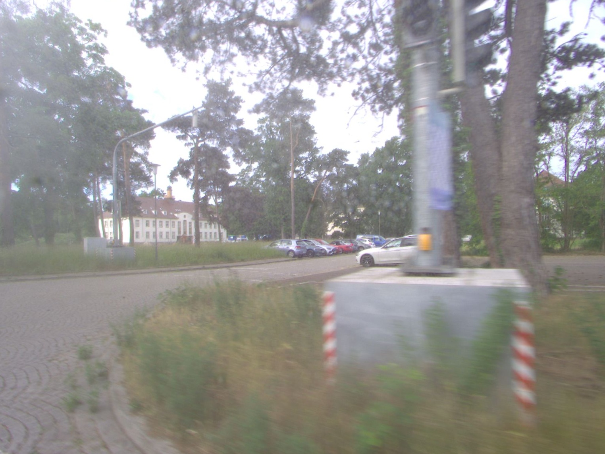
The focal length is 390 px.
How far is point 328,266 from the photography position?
21696 mm

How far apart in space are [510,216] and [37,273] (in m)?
19.0

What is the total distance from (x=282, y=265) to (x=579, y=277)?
14090 millimetres

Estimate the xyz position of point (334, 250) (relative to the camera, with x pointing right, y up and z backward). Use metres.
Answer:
(2.85, -2.09, -35.53)

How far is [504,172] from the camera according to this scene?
6.75 m

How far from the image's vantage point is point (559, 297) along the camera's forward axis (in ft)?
19.6

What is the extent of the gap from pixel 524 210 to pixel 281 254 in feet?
78.7

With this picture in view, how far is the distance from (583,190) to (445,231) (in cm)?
2462

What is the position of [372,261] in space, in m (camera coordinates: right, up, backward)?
(3.54, -1.72, -20.24)

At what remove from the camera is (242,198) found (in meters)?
32.1

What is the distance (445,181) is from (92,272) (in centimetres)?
1824

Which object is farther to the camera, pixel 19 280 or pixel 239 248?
pixel 239 248

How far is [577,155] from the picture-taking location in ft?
89.7

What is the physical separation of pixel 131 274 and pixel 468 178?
1505cm

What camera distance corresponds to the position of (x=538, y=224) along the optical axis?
6688mm

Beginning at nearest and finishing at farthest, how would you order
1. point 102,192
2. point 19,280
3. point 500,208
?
point 500,208, point 19,280, point 102,192

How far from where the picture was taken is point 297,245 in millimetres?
30598

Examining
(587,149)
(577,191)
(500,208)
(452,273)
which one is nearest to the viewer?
(452,273)

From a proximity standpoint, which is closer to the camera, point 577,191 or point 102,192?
point 577,191

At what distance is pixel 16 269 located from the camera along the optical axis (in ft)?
55.8

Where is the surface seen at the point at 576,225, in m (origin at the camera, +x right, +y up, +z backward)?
(17.45, 0.08, -26.07)

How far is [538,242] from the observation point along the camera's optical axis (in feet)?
21.5

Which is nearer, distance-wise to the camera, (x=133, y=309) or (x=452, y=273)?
(x=452, y=273)
